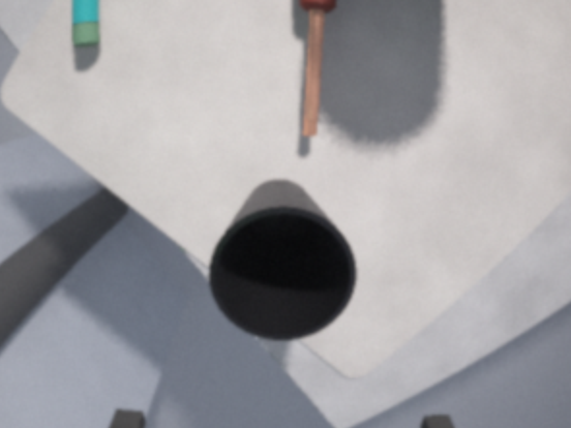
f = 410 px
The z-distance from the camera to the cup @ (281, 266) is 25.0cm.
Taking depth into account, point (546, 88) and the cup @ (281, 266) are 23.2cm apart.
The vector from point (217, 140) to point (550, 396) has a length of 151.8cm.
Of the pair point (550, 396) and point (546, 88), the one farther out is point (550, 396).
distance from point (351, 353) to point (312, 417) is roughly 99.2cm
In this image, the depth of point (351, 353) is roughly 31.4cm.
Between point (235, 194) and point (312, 417), the object deeper in the scene is point (312, 417).
The z-distance from the camera to point (217, 140) is 26.3cm.
